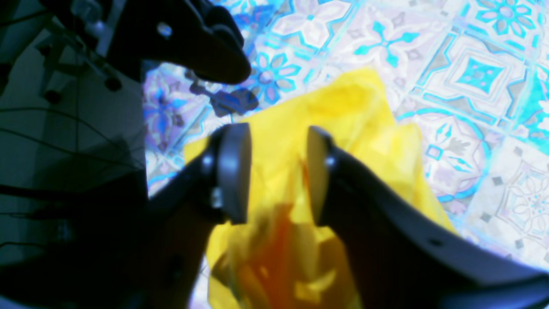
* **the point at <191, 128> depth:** 0.255 meters.
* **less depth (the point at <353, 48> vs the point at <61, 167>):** The point at <353, 48>.
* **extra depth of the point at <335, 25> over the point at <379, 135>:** 0.058 meters.
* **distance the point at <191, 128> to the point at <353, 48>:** 0.192 meters.
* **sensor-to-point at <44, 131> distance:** 1.302 meters.
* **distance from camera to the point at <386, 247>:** 0.060 meters.
